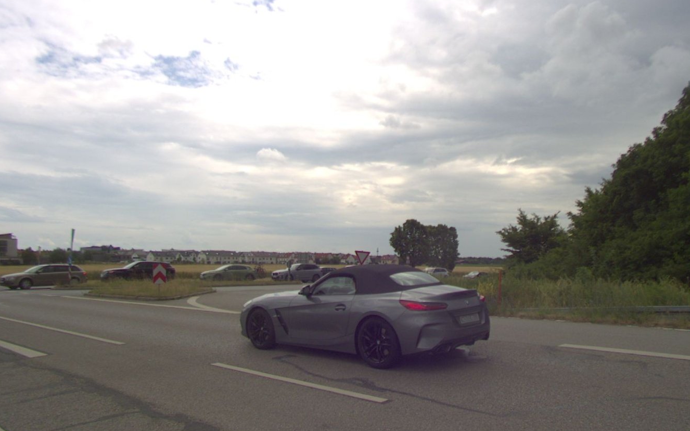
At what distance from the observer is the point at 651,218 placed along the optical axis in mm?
22349

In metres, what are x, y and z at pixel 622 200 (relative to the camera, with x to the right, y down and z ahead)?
(13.60, -0.71, 24.78)

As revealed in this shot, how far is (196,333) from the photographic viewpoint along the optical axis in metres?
10.7

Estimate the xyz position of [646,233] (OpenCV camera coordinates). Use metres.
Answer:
(12.79, 0.74, 21.35)

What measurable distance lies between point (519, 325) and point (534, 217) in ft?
131

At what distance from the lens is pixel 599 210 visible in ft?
85.4

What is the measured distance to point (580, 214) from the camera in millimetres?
30103

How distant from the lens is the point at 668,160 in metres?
22.2

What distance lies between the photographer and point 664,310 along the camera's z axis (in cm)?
1054

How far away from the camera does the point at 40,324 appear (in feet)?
43.5

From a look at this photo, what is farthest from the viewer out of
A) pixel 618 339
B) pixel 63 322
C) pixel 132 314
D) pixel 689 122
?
pixel 689 122

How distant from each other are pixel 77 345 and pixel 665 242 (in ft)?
66.8

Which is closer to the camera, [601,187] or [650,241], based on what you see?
[650,241]

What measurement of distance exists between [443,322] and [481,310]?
1.83 feet

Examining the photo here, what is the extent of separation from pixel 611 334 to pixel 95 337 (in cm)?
991

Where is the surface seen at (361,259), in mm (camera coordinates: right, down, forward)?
(927, 2279, 27035)

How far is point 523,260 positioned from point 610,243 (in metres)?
19.0

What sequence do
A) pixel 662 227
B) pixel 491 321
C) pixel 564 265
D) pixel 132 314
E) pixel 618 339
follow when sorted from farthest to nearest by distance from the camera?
pixel 564 265 > pixel 662 227 > pixel 132 314 > pixel 618 339 > pixel 491 321

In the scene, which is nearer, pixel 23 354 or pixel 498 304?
pixel 498 304

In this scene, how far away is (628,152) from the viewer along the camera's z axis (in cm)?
2431

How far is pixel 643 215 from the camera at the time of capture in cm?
2286

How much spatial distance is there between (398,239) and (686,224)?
5360cm

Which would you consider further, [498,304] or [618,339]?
[618,339]
